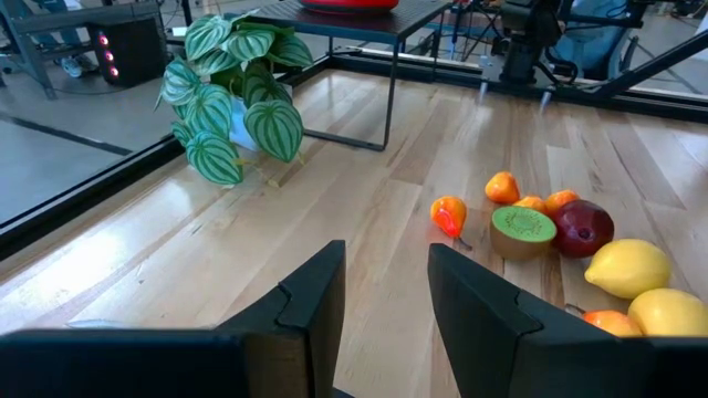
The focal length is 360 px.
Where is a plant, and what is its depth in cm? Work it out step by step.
Position in the image: (237, 48)
Endpoints: (213, 182), (254, 23)
Apparent span = sqrt((254 - 213)^2 + (182 - 23)^2) = 164 px
Real span: about 17.1 cm
Depth = focal length * real span / apparent span = 360 * 17.1 / 164 = 37.5 cm
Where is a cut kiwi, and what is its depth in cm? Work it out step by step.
Position in the image: (522, 230)
Endpoints: (490, 232), (555, 232)
Apparent span = 555 - 490 = 65 px
Real span: about 4.9 cm
Depth = focal length * real span / apparent span = 360 * 4.9 / 65 = 27.1 cm
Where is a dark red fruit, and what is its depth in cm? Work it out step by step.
Position in the image: (581, 219)
Endpoints: (582, 200), (584, 256)
Apparent span = sqrt((584 - 582)^2 + (256 - 200)^2) = 56 px
Real span: about 4.7 cm
Depth = focal length * real span / apparent span = 360 * 4.7 / 56 = 30.2 cm
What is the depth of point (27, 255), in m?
0.28
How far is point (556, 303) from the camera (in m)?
0.26
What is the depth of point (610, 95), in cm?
62.2
